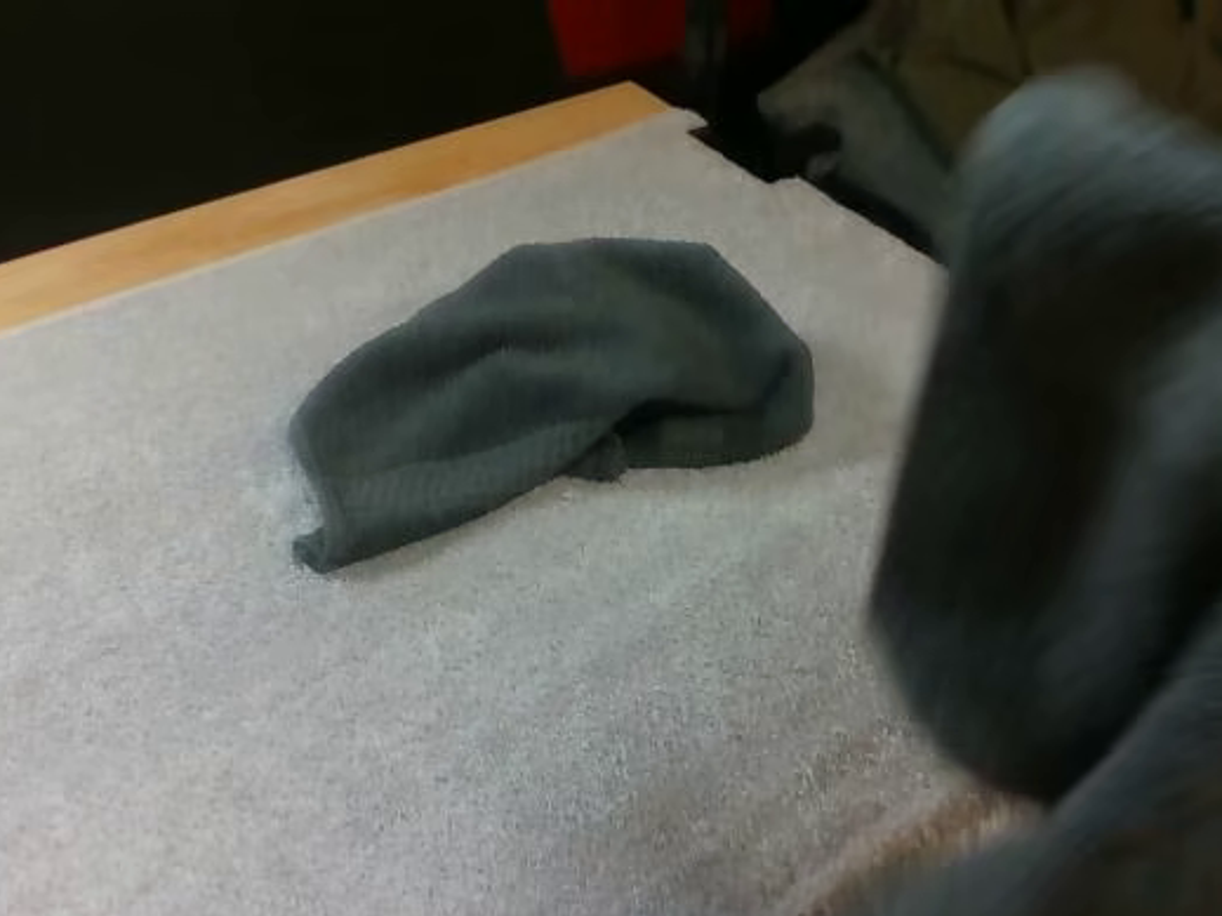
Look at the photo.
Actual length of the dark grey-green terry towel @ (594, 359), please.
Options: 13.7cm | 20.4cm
20.4cm
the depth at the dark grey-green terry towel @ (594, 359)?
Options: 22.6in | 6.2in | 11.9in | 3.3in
22.6in
